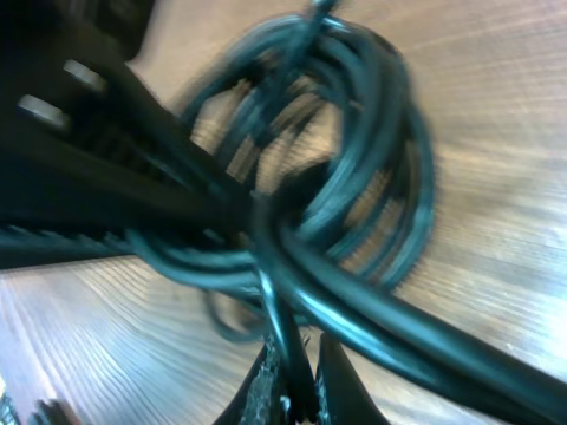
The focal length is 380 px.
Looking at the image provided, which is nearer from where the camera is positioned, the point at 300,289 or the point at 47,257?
the point at 300,289

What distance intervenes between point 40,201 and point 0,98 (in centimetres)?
2.2

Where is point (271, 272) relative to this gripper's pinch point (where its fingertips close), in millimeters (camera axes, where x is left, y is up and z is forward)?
(10, 22, -13)

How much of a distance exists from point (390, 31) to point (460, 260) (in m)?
0.214

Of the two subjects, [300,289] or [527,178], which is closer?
[300,289]

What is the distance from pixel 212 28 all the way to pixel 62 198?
0.530 meters

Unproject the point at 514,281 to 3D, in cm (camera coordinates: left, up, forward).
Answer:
(-12.9, -3.9, 20.4)

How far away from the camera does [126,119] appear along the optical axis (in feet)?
0.379

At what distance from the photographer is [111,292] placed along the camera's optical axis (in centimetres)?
47.7

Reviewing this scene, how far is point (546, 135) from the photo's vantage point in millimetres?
217

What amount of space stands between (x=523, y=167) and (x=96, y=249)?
22.9 centimetres

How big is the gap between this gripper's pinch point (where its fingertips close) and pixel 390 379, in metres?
0.163

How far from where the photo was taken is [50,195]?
8.9 cm

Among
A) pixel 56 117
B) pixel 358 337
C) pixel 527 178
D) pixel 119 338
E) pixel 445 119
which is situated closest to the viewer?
pixel 358 337

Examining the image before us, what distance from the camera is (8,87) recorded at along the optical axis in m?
0.085

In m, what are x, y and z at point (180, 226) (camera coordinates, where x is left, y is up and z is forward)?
(0.028, -0.004, 0.109)

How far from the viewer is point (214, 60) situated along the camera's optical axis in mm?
512

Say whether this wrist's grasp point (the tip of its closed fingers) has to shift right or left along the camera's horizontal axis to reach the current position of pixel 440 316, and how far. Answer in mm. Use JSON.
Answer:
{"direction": "right", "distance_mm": 87}

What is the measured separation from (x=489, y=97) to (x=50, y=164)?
0.259 meters

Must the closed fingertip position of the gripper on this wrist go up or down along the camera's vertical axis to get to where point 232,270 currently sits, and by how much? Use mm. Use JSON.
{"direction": "up", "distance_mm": 20}

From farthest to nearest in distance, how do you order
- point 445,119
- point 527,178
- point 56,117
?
point 445,119 → point 527,178 → point 56,117

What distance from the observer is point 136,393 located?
0.383m

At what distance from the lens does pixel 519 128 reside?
22.9cm

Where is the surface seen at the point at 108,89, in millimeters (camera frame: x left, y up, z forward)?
(49, 35, 112)

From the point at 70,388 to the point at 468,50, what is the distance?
0.537 meters

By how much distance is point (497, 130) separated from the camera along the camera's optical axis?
0.777 feet

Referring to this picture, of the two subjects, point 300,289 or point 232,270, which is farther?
point 232,270
